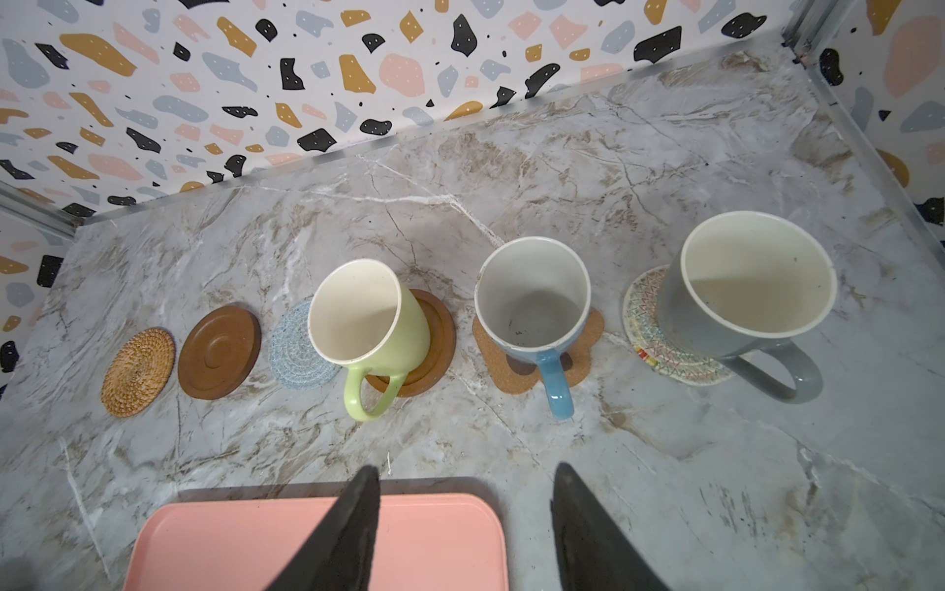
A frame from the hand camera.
> Q: lateral offset of the blue cup from the end effector's fingertips.
0.07 meters to the right to line up with the blue cup.
> Align with the light grey mug: left or right?
Right!
> what's the forward distance to the light grey mug from the fingertips along the tool axis
0.16 meters along the approach axis.
> Along the tool's pointing axis, how far past the tip is the blue cup?
About 0.21 meters along the axis.
